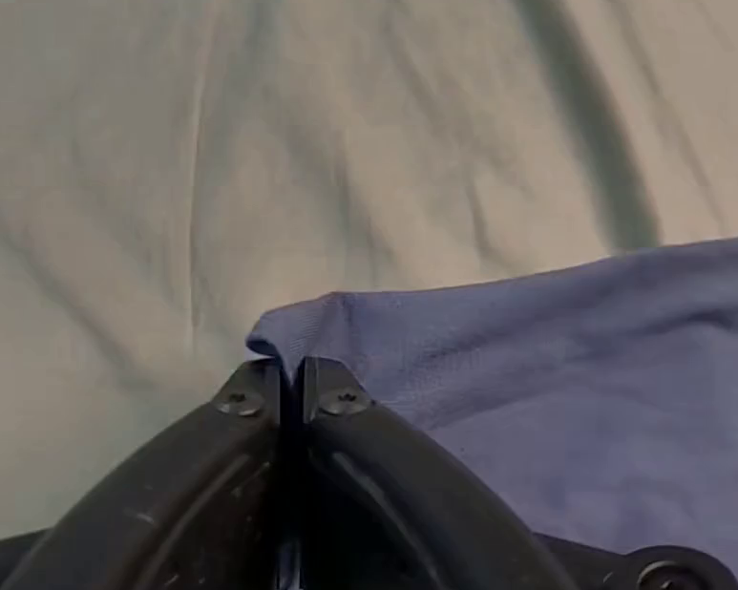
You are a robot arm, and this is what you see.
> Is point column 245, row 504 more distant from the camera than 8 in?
No.
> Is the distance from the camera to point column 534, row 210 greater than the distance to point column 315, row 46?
No.
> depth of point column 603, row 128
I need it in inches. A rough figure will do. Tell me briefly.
The estimated depth of point column 603, row 128 from the camera is 9 in.
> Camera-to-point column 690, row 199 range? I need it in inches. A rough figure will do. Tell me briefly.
In this image, the depth of point column 690, row 199 is roughly 9 in.
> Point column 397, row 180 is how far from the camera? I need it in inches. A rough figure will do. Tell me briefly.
The distance between the lens and point column 397, row 180 is 9 in.
